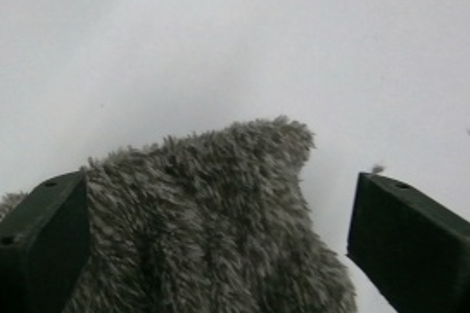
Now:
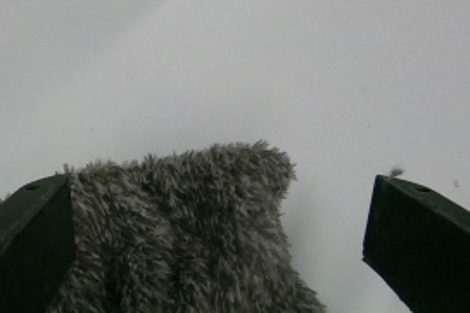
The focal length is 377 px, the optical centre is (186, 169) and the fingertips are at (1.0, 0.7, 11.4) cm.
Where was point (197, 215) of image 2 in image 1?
[222, 194]
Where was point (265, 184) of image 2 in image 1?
[287, 160]
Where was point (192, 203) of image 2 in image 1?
[217, 183]
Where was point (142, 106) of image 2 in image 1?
[151, 76]
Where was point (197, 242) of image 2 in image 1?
[224, 220]
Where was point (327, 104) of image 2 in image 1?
[339, 57]
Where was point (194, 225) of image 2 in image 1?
[220, 204]
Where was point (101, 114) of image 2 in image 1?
[110, 88]
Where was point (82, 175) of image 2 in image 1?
[107, 167]
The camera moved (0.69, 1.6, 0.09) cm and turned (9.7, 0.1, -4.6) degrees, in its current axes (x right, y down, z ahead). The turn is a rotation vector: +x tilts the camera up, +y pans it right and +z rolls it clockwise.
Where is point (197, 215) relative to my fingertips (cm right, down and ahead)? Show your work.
Same point in image 1: (222, 194)
Lens distortion: small
Without the rotation = (222, 194) rotated by (-9.7, -0.1, 4.6) degrees = (218, 262)
Parallax in y = 262 - 215 = 47 px
Pixels from centre = 262 - 169 = 93 px
Depth = (focal length * move down - pixels from centre * move ahead) / parallax = (377 * 1.6 - 93 * 0.09) / 47 = (603.2 - 8.37) / 47 = 594.83 / 47 = 12.7 cm
Right of the camera = (x - centre x) * depth / focal length = (197 - 186) * 12.7 / 377 = 0.4 cm
Down from the camera = (y - centre y) * depth / focal length = (215 - 169) * 12.7 / 377 = 1.5 cm
Offset = (right, down, depth) - fingertips = (0.4, 1.5, 12.7) - (1.0, 0.7, 11.4) = (-0.6, 0.8, 1.3) cm
Between the fingers? maybe
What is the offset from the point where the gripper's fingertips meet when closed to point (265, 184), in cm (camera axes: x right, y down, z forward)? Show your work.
Same point in image 1: (287, 160)
Lens distortion: small
Without the rotation = (287, 160) rotated by (-9.7, -0.1, 4.6) degrees = (285, 232)
Parallax in y = 232 - 184 = 48 px
Pixels from centre = 232 - 169 = 63 px
Depth = (focal length * move down - pixels from centre * move ahead) / parallax = (377 * 1.6 - 63 * 0.09) / 48 = (603.2 - 5.67) / 48 = 597.53 / 48 = 12.4 cm
Right of the camera = (x - centre x) * depth / focal length = (265 - 186) * 12.4 / 377 = 2.6 cm
Down from the camera = (y - centre y) * depth / focal length = (184 - 169) * 12.4 / 377 = 0.5 cm
Offset = (right, down, depth) - fingertips = (2.6, 0.5, 12.4) - (1.0, 0.7, 11.4) = (1.6, -0.2, 1.0) cm
Between the fingers? maybe
